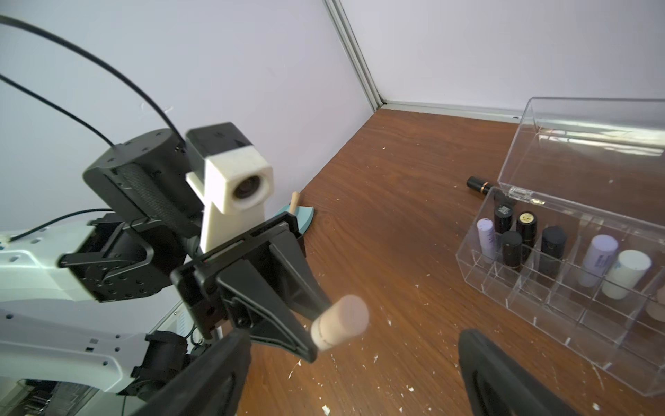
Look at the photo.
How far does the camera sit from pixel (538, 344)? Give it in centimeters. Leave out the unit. 26
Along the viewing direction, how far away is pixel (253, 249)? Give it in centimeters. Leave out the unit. 18
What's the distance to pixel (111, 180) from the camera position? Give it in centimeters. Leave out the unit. 18
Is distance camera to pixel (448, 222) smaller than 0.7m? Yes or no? Yes
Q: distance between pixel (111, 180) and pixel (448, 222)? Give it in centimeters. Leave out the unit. 43
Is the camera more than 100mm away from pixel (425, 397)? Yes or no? Yes
